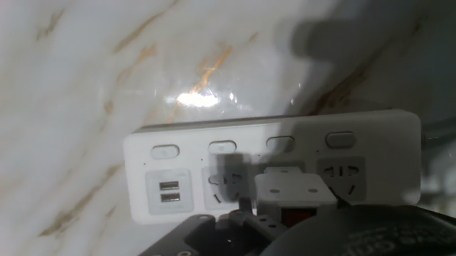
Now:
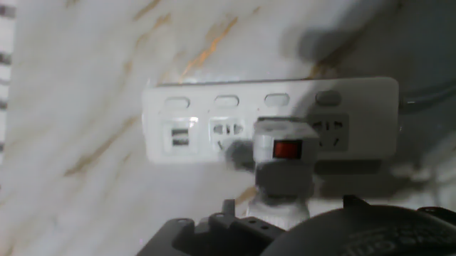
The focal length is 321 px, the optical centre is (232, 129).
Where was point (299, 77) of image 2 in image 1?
[305, 112]
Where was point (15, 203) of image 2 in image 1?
out of view
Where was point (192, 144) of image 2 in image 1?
[183, 198]
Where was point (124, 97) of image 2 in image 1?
[105, 142]
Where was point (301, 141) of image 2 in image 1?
[315, 209]
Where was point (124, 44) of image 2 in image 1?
[102, 83]
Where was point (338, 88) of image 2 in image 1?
[352, 127]
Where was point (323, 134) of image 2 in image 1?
[336, 181]
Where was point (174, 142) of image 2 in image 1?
[163, 197]
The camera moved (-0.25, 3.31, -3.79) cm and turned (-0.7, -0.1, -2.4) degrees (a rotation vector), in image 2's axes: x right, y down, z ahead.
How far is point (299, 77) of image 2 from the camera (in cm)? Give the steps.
In image 1: (305, 112)
Lens distortion: small
Without the rotation = (305, 112) rotated by (0.7, 0.1, 2.4) degrees = (306, 111)
Disparity in y = 111 - 77 = 34 px
Pixels from centre = 111 - 129 = -18 px
Depth = (focal length × move down - pixels from centre × move ahead) / disparity = (321 × 3.31 - (-18) × (-3.79)) / 34 = (1062.51 - 68.22) / 34 = 994.29 / 34 = 29.2 cm
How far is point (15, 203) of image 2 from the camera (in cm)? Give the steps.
In image 1: out of view, so can't triangulate
Estimated depth ≈ 32.9 cm
